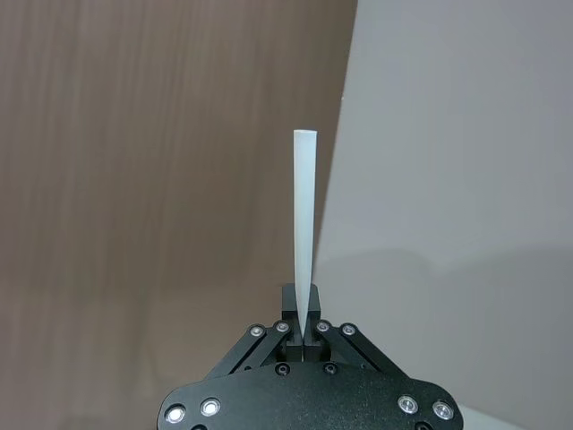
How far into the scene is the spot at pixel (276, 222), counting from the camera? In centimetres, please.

Looking through the camera, the spot at pixel (276, 222) is about 65.8 cm away.

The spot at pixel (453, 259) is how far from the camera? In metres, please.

Relative to the camera, the spot at pixel (453, 259) sits at a depth of 0.545 m.

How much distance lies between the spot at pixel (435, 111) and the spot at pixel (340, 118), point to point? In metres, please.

Measured in 3D, the distance from the spot at pixel (435, 111) to the spot at pixel (340, 118) is 0.191 m.

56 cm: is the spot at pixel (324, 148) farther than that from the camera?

Yes

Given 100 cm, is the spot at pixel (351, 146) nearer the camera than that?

Yes

